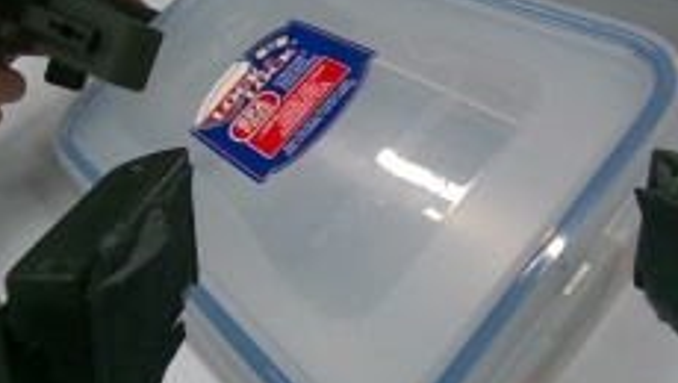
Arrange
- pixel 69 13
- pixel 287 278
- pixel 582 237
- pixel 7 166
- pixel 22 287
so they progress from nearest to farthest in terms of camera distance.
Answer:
pixel 22 287, pixel 582 237, pixel 287 278, pixel 69 13, pixel 7 166

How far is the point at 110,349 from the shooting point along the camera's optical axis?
71 mm

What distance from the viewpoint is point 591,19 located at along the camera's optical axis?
0.531 ft

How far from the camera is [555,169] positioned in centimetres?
14.5

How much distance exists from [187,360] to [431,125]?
14.0 centimetres

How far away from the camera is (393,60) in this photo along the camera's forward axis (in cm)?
18.1

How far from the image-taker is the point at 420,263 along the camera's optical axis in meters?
0.147

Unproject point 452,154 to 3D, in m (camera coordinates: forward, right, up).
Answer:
(0.157, 0.028, 0.009)

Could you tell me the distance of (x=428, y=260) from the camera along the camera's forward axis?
0.146 meters

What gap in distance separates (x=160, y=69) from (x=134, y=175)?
0.506 ft

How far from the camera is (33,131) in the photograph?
0.378 meters

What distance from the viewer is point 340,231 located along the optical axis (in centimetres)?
16.0

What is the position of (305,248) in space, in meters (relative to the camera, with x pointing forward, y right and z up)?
(0.162, -0.008, -0.014)

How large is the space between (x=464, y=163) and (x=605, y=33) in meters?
0.050

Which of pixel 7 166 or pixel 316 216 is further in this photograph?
pixel 7 166

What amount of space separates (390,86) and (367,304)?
2.47 inches

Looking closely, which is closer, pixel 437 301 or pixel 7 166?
pixel 437 301

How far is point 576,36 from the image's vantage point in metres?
0.161

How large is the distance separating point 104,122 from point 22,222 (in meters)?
0.137

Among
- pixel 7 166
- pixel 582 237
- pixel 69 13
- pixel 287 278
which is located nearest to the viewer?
pixel 582 237

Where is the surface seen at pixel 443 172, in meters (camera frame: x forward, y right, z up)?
(0.156, 0.026, 0.005)

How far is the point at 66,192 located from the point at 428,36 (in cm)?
22.8

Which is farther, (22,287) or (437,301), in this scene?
(437,301)
